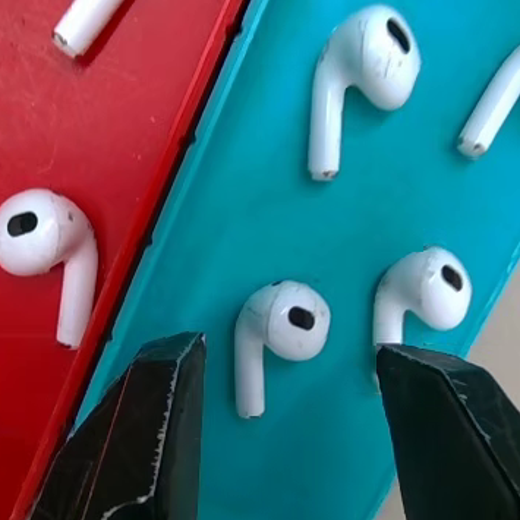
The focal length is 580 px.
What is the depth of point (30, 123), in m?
0.105
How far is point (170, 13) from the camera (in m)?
0.102
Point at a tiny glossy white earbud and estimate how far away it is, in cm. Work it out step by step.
Location: (283, 318)
Opposite edges: (234, 379), (315, 292)
Size in the image = √((315 − 234)² + (379 − 292)²) = 119 px
Physical size ≈ 2.4 cm
Distance from the camera = focal length × physical size / size in the image = 580 × 2.4 / 119 = 11.7 cm
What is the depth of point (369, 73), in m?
0.102
